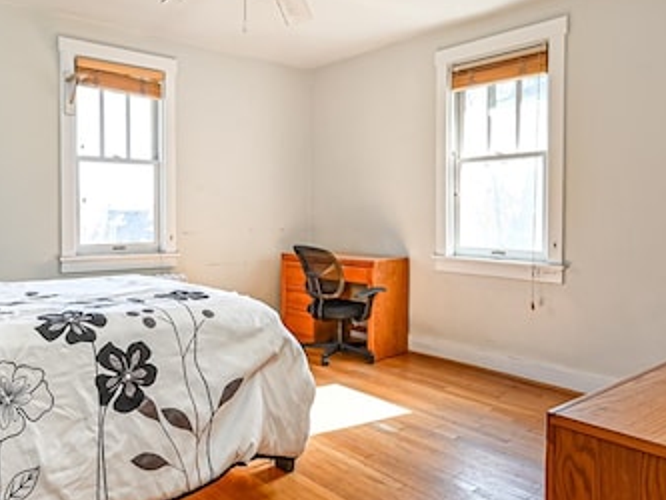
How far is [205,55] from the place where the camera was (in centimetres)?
441

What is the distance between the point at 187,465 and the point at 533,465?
1602 millimetres

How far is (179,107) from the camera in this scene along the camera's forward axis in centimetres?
424

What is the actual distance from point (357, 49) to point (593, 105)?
1.96 meters

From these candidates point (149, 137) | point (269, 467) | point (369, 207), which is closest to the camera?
point (269, 467)

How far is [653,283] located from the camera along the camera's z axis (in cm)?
346

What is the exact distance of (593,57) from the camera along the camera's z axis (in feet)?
11.9

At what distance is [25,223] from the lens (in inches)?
135

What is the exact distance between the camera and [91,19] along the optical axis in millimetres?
3624

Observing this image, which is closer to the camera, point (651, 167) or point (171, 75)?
point (651, 167)

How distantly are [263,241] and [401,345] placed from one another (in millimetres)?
1535

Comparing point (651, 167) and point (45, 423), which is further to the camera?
point (651, 167)

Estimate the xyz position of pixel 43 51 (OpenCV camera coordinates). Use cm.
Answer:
(-202, -138, 344)

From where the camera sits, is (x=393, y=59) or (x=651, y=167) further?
(x=393, y=59)

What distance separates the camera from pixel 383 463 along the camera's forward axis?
101 inches

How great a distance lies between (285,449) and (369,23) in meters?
3.11

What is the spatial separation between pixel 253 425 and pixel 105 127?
2717 millimetres

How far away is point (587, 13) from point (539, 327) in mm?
2029

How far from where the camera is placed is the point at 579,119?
12.1 feet

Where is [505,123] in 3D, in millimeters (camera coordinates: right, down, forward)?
(1190, -914, 4083)

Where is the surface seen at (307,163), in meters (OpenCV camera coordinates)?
(-0.30, -0.86, 5.31)

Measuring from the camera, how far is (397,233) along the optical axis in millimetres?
4706

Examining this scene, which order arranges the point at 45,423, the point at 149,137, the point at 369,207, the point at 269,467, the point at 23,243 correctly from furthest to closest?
the point at 369,207
the point at 149,137
the point at 23,243
the point at 269,467
the point at 45,423
